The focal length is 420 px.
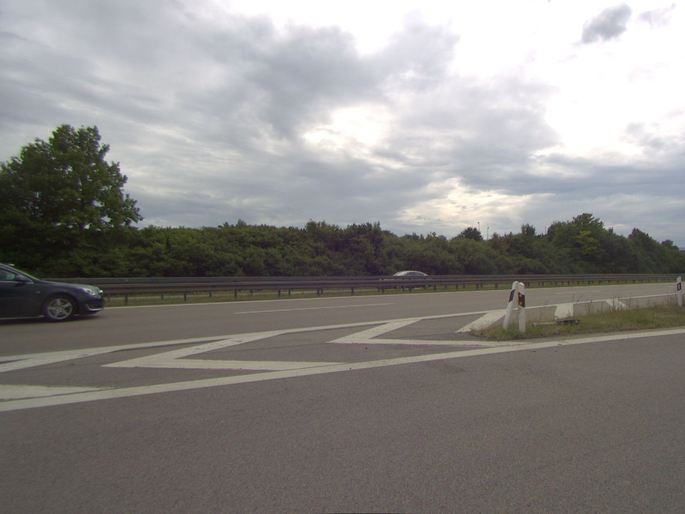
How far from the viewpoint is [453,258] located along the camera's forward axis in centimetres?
5251

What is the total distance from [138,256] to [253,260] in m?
8.84

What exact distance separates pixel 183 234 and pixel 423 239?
37627mm

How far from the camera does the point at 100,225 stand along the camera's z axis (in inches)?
1252

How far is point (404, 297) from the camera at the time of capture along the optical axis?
17373mm

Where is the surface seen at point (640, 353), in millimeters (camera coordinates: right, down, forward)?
(4972, 1541, 6745)

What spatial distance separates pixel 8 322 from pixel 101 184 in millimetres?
26769

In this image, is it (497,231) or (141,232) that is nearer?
(141,232)

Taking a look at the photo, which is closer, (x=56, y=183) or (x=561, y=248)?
(x=56, y=183)

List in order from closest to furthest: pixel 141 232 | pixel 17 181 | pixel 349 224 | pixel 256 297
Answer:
pixel 256 297 < pixel 17 181 < pixel 141 232 < pixel 349 224

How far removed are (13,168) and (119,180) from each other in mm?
7698

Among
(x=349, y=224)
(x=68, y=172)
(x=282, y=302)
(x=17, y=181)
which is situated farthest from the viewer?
(x=349, y=224)

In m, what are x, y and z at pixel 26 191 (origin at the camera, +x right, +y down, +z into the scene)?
(-20.81, -4.17, 29.17)

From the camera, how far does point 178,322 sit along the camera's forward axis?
9768 mm

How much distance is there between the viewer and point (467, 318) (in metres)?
10.6

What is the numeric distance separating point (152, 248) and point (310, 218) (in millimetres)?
18310

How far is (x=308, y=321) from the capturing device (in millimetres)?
9936

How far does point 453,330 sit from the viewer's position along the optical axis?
8720 millimetres

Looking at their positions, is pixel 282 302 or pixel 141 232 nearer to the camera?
pixel 282 302

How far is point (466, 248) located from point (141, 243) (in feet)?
134

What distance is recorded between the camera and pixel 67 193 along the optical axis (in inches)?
1195

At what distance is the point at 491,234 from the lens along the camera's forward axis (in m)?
68.8

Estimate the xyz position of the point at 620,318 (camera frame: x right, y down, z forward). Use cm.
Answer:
(675, 145, 983)
